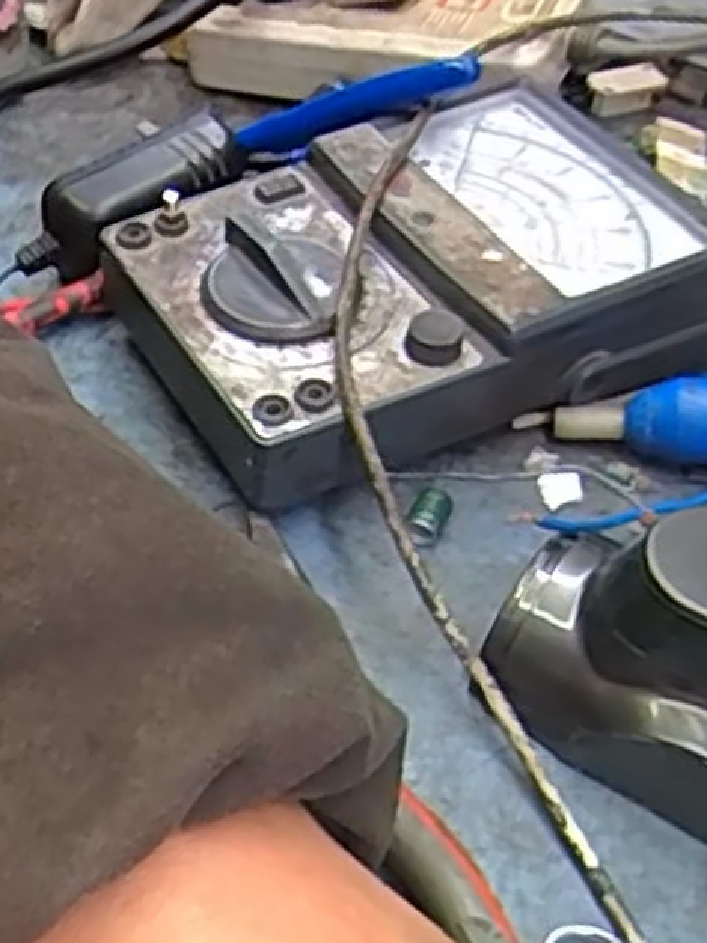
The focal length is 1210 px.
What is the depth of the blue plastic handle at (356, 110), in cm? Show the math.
Edges: (233, 148), (480, 62)
Physical size ≈ 8.8 cm
Size in pixels = √((480 - 233)² + (148 - 62)²) = 262 px
Distance from the camera = focal length × physical size / size in pixels = 1210 × 8.8 / 262 = 40.6 cm
